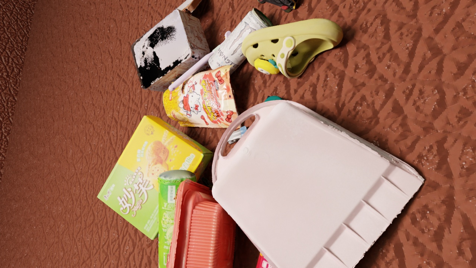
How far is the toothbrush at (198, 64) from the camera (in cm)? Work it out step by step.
Edges: (169, 90), (231, 32)
Actual size parallel to the image plane: about 18.4 cm
Size in pixels = sqrt((231 - 169)^2 + (90 - 32)^2) = 85 px
Focal length: about 340 px
Depth = focal length * actual size / size in pixels = 340 * 18.4 / 85 = 73.6 cm
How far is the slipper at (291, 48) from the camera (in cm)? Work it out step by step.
Edges: (241, 51), (343, 32)
Actual size parallel to the image plane: about 17.7 cm
Size in pixels = sqrt((343 - 241)^2 + (51 - 32)^2) = 104 px
Depth = focal length * actual size / size in pixels = 340 * 17.7 / 104 = 57.9 cm
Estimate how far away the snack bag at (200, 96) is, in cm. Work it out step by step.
Edges: (162, 97), (234, 97)
Actual size parallel to the image plane: about 15.5 cm
Size in pixels = 234 - 162 = 72 px
Depth = focal length * actual size / size in pixels = 340 * 15.5 / 72 = 73.2 cm
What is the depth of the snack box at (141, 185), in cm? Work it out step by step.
Edges: (181, 132), (124, 219)
Actual size parallel to the image plane: about 22.0 cm
Size in pixels = sqrt((181 - 124)^2 + (219 - 132)^2) = 104 px
Depth = focal length * actual size / size in pixels = 340 * 22.0 / 104 = 71.9 cm
